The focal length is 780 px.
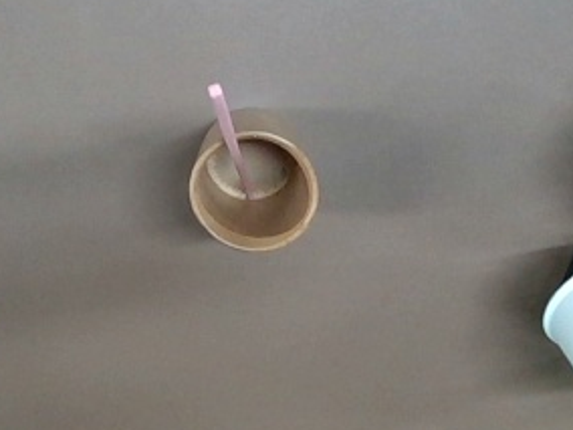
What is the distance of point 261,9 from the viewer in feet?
1.933

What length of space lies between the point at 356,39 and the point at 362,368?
0.902 ft

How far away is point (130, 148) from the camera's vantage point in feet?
2.008

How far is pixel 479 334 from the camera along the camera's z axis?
67.1cm

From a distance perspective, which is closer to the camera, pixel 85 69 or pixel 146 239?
pixel 85 69

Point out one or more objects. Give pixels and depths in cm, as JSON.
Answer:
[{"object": "chopstick", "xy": [228, 132], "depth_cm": 51.9}, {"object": "cylinder", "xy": [255, 190], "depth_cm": 59.8}]

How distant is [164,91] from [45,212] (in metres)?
0.139

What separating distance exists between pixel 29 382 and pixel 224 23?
0.344 meters

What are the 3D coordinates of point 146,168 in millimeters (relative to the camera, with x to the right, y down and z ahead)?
(-112, -37, 617)

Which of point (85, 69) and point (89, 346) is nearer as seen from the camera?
point (85, 69)

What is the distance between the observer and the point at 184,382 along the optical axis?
668 mm

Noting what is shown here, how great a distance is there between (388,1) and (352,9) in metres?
0.028

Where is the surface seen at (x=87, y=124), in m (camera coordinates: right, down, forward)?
(-0.157, -0.072, 0.605)

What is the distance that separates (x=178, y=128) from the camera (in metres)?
0.610

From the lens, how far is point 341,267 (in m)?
0.649

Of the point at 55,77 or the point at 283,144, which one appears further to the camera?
the point at 55,77

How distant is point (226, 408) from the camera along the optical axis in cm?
67.7

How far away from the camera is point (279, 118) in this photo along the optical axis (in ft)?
2.011
